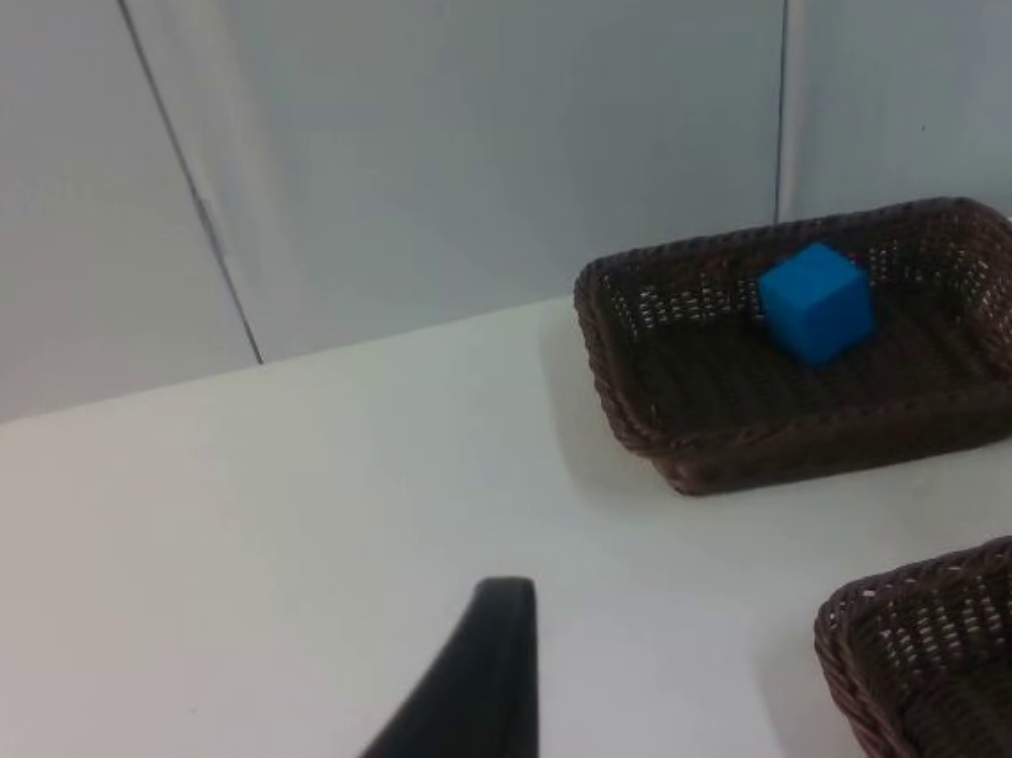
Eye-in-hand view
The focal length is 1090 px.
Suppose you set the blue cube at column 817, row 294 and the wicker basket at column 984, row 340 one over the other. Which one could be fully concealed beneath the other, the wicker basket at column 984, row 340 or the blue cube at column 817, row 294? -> the blue cube
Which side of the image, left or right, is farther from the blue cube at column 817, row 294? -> left
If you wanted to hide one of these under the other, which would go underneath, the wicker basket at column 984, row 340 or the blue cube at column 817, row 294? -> the blue cube
